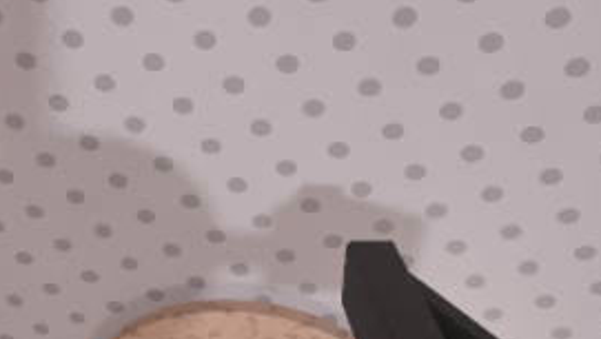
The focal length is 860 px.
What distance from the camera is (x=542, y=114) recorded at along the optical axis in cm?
18.1

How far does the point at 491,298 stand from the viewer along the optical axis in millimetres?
216

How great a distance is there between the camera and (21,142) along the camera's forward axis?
0.188 metres

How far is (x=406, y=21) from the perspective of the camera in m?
0.167

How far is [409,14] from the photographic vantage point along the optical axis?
166mm

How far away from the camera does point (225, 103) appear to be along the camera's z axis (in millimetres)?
180

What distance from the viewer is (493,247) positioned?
0.205 metres
